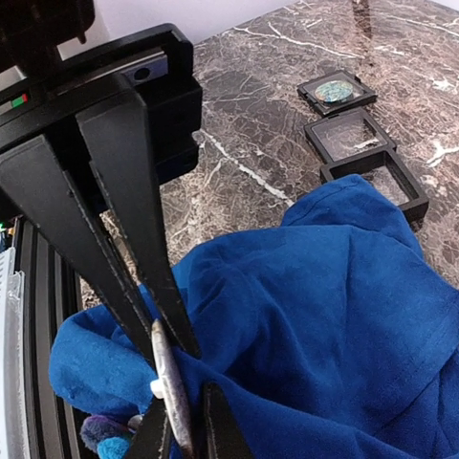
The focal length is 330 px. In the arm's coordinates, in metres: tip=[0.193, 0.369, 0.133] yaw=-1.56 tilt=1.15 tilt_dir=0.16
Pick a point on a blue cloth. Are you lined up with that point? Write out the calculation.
Blue cloth: pixel (330, 332)
Going straight down, the gripper lands at: (190, 395)
Offset right in the picture ~ 0.054 m
Offset up in the picture ~ 0.041 m
Picture right, in the arm's axes = (cos(yaw), sin(yaw)) = (cos(-1.56), sin(-1.56)) = (0.011, -1.000)
Picture up, in the arm's axes = (-sin(yaw), cos(yaw)) = (1.000, 0.011)
Move = offset right * picture right + offset up * picture up = 0.054 * (0.011, -1.000) + 0.041 * (1.000, 0.011) = (0.042, -0.054) m
New position = tip + move = (0.193, 0.369) + (0.042, -0.054) = (0.235, 0.315) m
Length of the move = sqrt(0.042**2 + (-0.054)**2) = 0.068 m
Lined up (within 0.02 m)? 0.068 >= 0.02, so no
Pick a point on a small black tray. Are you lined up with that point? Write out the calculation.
Small black tray: pixel (364, 163)
Going straight down, the gripper lands at: (190, 395)
Offset right in the picture ~ 0.123 m
Offset up in the picture ~ 0.182 m
Picture right, in the arm's axes = (cos(yaw), sin(yaw)) = (cos(-1.56), sin(-1.56)) = (0.011, -1.000)
Picture up, in the arm's axes = (-sin(yaw), cos(yaw)) = (1.000, 0.011)
Move = offset right * picture right + offset up * picture up = 0.123 * (0.011, -1.000) + 0.182 * (1.000, 0.011) = (0.183, -0.121) m
New position = tip + move = (0.193, 0.369) + (0.183, -0.121) = (0.376, 0.248) m
Length of the move = sqrt(0.183**2 + (-0.121)**2) = 0.219 m
Lined up (within 0.02 m)? 0.219 >= 0.02, so no
